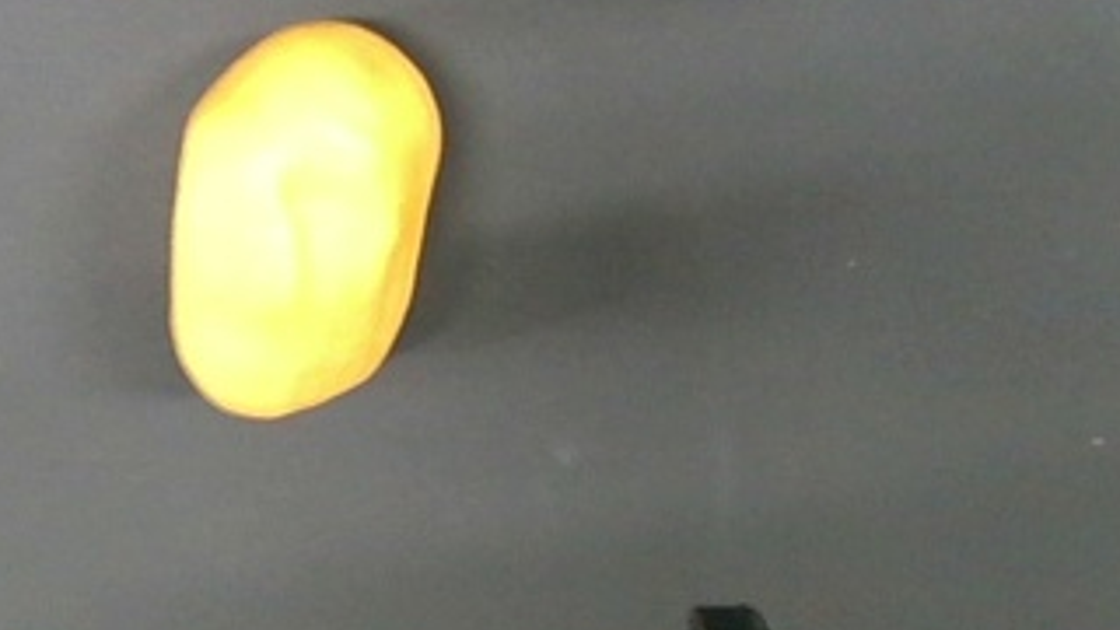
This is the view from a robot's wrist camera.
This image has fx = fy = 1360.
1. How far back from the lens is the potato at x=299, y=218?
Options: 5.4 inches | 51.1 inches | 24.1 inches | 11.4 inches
11.4 inches
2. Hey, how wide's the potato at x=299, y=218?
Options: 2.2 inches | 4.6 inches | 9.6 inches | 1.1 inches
2.2 inches
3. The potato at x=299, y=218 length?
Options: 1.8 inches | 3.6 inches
3.6 inches
